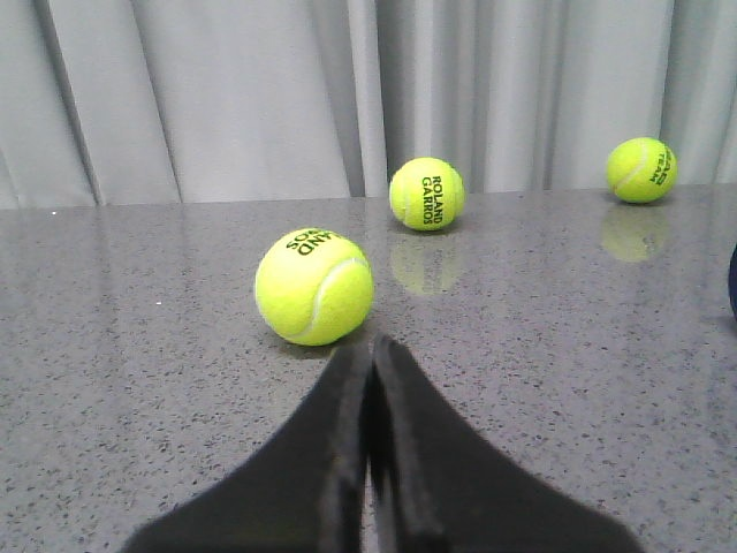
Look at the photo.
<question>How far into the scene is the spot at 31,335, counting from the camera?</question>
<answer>14.6 in</answer>
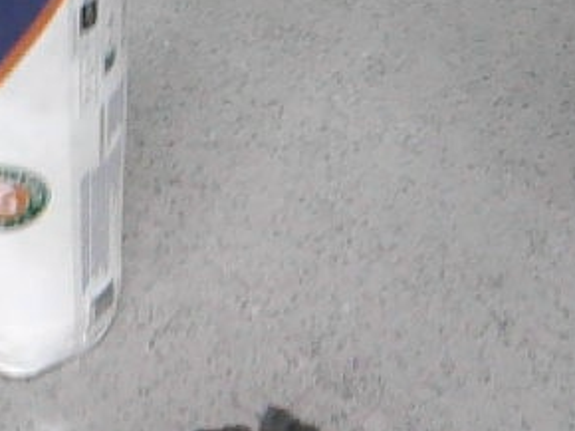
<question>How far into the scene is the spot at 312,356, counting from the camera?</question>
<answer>15.9 in</answer>
